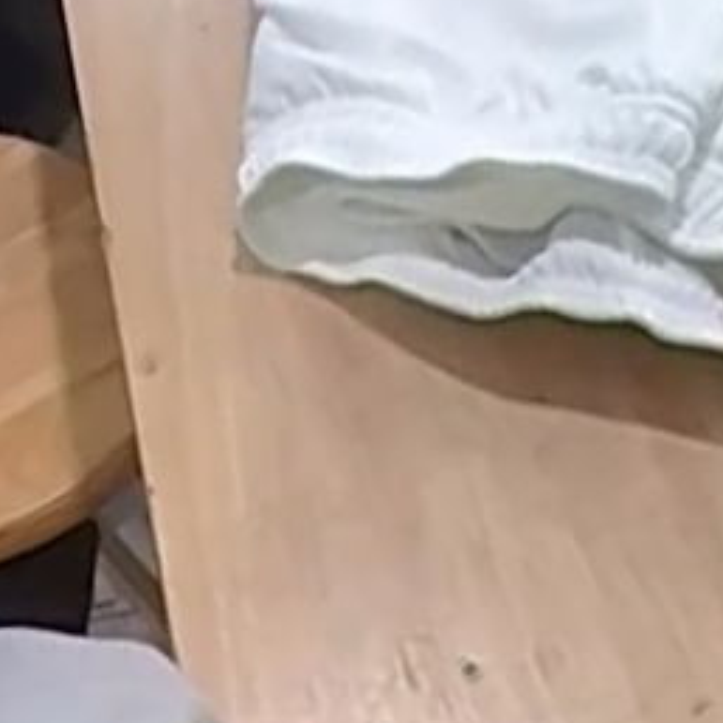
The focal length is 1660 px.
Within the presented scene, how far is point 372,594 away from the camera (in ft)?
1.831

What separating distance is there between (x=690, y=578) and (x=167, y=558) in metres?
0.172

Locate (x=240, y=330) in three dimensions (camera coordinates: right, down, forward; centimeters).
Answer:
(-4.6, -1.2, 63.0)

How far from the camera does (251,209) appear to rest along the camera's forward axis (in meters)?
0.634

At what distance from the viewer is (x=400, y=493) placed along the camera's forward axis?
586mm

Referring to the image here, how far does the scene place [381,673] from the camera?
0.540 metres

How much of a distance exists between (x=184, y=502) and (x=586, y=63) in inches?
8.84

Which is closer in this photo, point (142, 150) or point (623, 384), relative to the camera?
point (623, 384)

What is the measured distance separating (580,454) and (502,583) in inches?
2.39

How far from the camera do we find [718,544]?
576 mm

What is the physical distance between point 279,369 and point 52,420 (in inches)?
10.79

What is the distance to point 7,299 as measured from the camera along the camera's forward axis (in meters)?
0.896

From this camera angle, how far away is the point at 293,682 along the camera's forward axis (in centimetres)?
53.5

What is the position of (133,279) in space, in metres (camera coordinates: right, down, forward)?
(-0.089, -0.032, 0.650)

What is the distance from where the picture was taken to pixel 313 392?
0.611m

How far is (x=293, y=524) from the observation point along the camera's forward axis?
0.578 metres

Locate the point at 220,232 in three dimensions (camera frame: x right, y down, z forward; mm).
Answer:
(-57, -52, 671)

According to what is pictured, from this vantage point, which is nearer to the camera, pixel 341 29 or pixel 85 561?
pixel 341 29

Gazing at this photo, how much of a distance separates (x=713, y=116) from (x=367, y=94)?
0.127m

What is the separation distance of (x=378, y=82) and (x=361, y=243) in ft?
0.207

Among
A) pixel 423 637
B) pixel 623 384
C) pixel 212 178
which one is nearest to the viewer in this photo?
pixel 423 637

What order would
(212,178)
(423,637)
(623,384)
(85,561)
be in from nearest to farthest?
(423,637)
(623,384)
(212,178)
(85,561)
